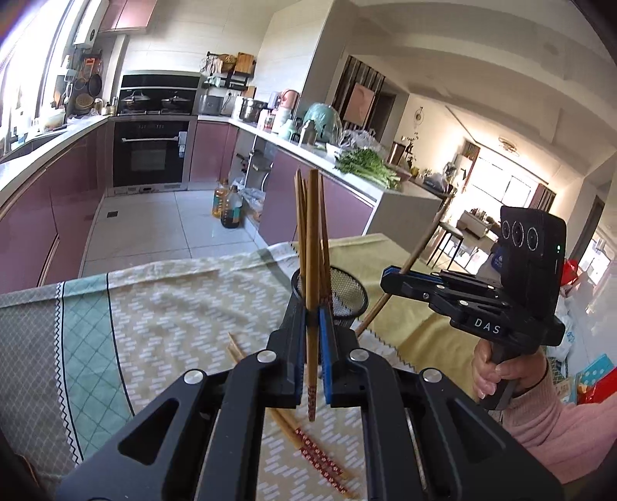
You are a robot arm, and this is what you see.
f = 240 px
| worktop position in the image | (154,308) |
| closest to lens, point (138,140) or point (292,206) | point (292,206) |
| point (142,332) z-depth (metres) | 0.22 |
